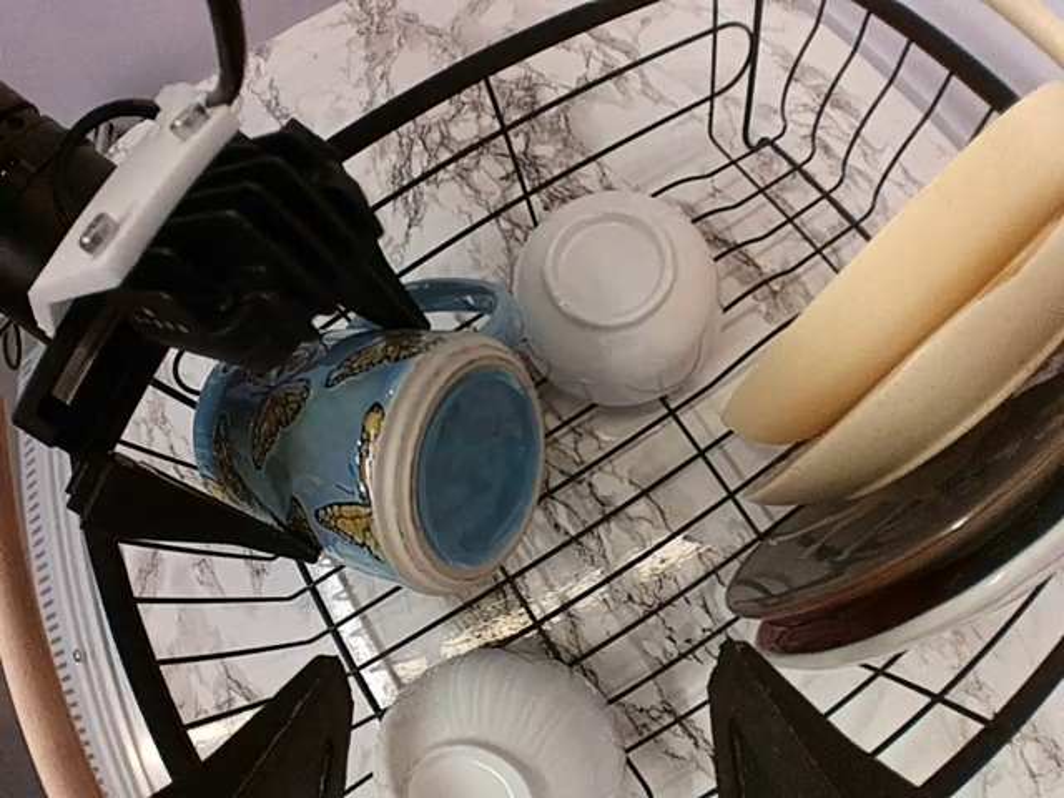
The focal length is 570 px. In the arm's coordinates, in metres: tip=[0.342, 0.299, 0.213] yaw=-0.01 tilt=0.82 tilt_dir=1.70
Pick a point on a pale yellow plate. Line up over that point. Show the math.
Pale yellow plate: pixel (981, 356)
Spot straight below the gripper: (580, 625)
Error right in the image ≈ 0.115 m
Error up in the image ≈ 0.064 m
Image right, in the arm's axes = (cos(yaw), sin(yaw)) = (cos(-0.01), sin(-0.01)) = (1.000, -0.010)
Image up, in the arm's axes = (-sin(yaw), cos(yaw)) = (0.010, 1.000)
Move = error right · image right + error up · image up = 0.115 · (1.000, -0.010) + 0.064 · (0.010, 1.000) = (0.116, 0.063) m
Goal = tip + move = (0.342, 0.299) + (0.116, 0.063) = (0.458, 0.362) m
Length of the move = √(0.116² + 0.063²) = 0.132 m
Lined up before moving (within 0.02 m)? 0.132 ≥ 0.02, so no
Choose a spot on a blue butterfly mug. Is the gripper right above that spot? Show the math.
Blue butterfly mug: pixel (389, 444)
Spot straight below the gripper: (580, 625)
Error right in the image ≈ -0.042 m
Error up in the image ≈ 0.056 m
Image right, in the arm's axes = (cos(yaw), sin(yaw)) = (cos(-0.01), sin(-0.01)) = (1.000, -0.010)
Image up, in the arm's axes = (-sin(yaw), cos(yaw)) = (0.010, 1.000)
Move = error right · image right + error up · image up = -0.042 · (1.000, -0.010) + 0.056 · (0.010, 1.000) = (-0.041, 0.056) m
Goal = tip + move = (0.342, 0.299) + (-0.041, 0.056) = (0.301, 0.355) m
Length of the move = √((-0.041)² + 0.056²) = 0.069 m
Lined up (within 0.02 m)? 0.069 ≥ 0.02, so no
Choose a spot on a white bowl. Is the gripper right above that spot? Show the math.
White bowl: pixel (615, 281)
Spot straight below the gripper: (580, 625)
Error right in the image ≈ 0.024 m
Error up in the image ≈ 0.150 m
Image right, in the arm's axes = (cos(yaw), sin(yaw)) = (cos(-0.01), sin(-0.01)) = (1.000, -0.010)
Image up, in the arm's axes = (-sin(yaw), cos(yaw)) = (0.010, 1.000)
Move = error right · image right + error up · image up = 0.024 · (1.000, -0.010) + 0.150 · (0.010, 1.000) = (0.026, 0.150) m
Goal = tip + move = (0.342, 0.299) + (0.026, 0.150) = (0.368, 0.449) m
Length of the move = √(0.026² + 0.150²) = 0.152 m
Lined up (within 0.02 m)? 0.152 ≥ 0.02, so no
